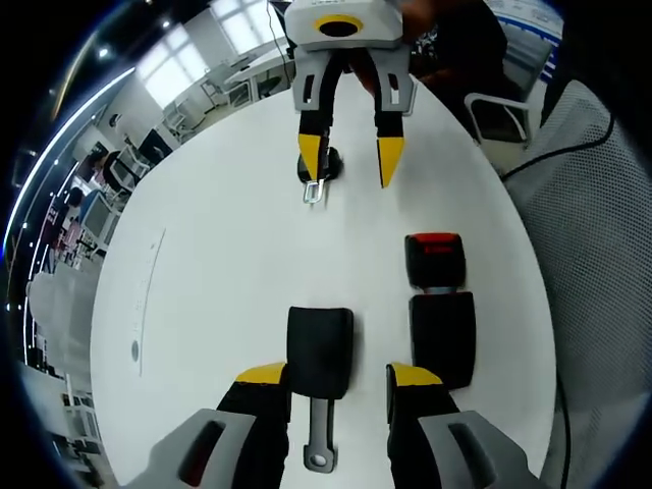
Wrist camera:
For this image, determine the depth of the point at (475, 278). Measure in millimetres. Around 165 millimetres
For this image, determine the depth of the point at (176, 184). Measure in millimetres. Around 384 millimetres
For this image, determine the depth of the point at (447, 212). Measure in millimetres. Around 197 millimetres
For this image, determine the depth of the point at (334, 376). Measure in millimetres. Around 145 millimetres
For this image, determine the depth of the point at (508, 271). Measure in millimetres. Around 157 millimetres
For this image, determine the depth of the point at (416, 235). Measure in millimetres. Around 174 millimetres
